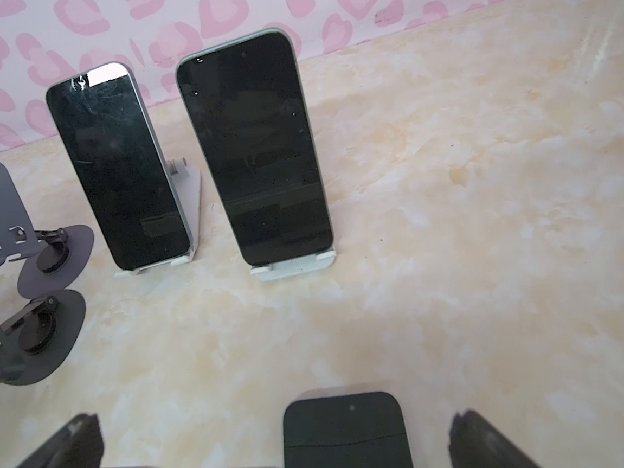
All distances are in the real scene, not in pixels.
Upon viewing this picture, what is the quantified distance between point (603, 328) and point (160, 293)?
12.07 inches

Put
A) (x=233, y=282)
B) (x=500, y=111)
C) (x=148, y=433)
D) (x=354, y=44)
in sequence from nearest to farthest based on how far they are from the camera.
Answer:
(x=148, y=433) < (x=233, y=282) < (x=500, y=111) < (x=354, y=44)

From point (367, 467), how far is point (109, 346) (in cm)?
21.2

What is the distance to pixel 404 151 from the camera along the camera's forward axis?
0.35 metres

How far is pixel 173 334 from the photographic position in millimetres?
278

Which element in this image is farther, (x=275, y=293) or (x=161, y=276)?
(x=161, y=276)

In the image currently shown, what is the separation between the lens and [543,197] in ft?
0.96

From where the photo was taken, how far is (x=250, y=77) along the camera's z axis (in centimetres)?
20.9

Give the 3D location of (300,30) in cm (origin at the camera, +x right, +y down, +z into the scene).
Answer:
(-1.8, -25.3, 48.4)

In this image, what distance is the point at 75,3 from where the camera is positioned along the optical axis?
16.53 inches

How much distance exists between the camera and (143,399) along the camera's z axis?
253 mm

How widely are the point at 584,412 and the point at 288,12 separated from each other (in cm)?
46.9

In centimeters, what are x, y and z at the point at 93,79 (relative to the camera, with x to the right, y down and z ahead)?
(-16.1, -10.6, 24.9)

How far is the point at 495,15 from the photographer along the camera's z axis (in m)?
0.44

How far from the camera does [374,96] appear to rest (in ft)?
1.32

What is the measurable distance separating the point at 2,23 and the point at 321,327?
0.54 meters

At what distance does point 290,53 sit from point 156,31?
0.35 metres

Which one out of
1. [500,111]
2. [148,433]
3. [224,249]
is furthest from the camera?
[500,111]

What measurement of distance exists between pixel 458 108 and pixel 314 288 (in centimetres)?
22.0

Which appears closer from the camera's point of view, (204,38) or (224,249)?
(224,249)

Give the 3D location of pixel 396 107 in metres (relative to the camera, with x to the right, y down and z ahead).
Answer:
(0.084, -0.121, 0.384)

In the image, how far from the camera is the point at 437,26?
45.6 cm

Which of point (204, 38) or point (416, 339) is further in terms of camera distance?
point (204, 38)
